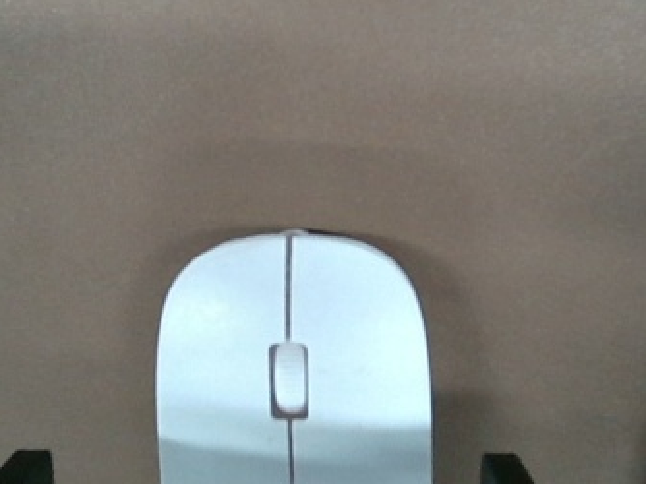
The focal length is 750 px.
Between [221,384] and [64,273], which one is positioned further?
[64,273]

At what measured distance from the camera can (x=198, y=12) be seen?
151 millimetres

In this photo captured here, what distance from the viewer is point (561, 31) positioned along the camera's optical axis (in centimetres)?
14.7

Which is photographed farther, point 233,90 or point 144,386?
point 144,386

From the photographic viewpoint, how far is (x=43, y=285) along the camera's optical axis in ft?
0.560

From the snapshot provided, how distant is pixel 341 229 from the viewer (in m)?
0.162

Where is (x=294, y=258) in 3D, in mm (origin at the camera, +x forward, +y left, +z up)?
(146, 5, -3)

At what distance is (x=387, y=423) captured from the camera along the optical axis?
5.84 inches

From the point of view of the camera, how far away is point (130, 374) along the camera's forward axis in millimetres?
176

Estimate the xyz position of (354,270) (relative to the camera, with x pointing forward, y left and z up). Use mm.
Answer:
(146, -6, -5)

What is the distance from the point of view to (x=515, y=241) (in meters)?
0.160

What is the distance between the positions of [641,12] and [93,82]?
112 mm

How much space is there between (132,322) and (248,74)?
6.3cm

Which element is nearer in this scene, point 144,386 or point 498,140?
point 498,140

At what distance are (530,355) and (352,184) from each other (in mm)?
55

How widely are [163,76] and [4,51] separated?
0.035m

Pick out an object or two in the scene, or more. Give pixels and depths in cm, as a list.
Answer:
- mouse (293, 467): 15.2 cm

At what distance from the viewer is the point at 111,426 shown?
0.180 metres
